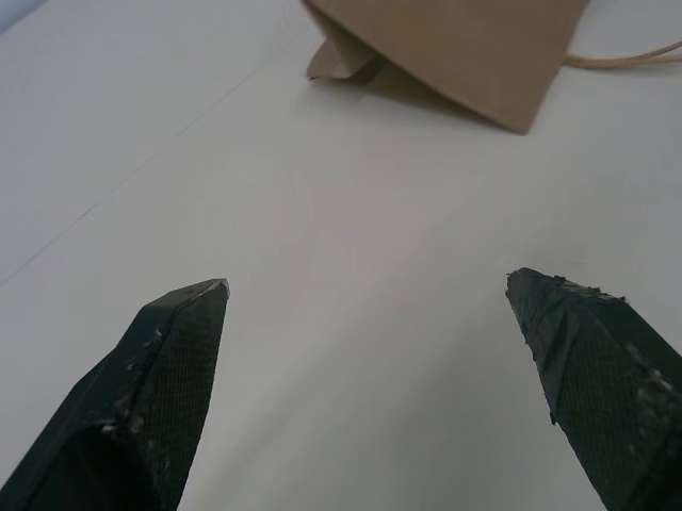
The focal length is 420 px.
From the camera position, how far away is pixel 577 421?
77 millimetres

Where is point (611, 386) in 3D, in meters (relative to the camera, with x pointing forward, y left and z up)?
(0.067, -0.043, -0.021)

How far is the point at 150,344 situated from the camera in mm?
66

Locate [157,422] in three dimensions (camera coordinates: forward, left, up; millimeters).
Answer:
(63, 28, -25)

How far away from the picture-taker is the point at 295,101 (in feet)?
1.05

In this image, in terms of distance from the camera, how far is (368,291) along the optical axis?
213 mm

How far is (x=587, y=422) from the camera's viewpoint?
2.90 inches

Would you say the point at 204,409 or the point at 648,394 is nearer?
the point at 648,394

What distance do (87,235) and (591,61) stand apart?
361mm

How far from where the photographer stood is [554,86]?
253 mm

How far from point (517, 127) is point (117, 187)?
0.29 meters

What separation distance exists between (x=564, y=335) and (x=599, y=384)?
0.037 feet

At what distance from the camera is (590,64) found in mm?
252

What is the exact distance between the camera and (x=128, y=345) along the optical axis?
0.07 meters

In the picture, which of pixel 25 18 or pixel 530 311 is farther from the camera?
pixel 25 18

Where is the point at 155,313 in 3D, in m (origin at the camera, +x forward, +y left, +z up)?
(0.073, 0.033, -0.010)

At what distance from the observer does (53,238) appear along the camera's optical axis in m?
0.32

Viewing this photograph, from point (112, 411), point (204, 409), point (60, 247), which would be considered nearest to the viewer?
point (112, 411)

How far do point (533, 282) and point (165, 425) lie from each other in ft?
0.26

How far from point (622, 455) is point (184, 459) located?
0.234 feet

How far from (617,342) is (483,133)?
0.21 m

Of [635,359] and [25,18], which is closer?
[635,359]

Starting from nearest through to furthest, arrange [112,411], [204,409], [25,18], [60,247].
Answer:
[112,411] < [204,409] < [60,247] < [25,18]
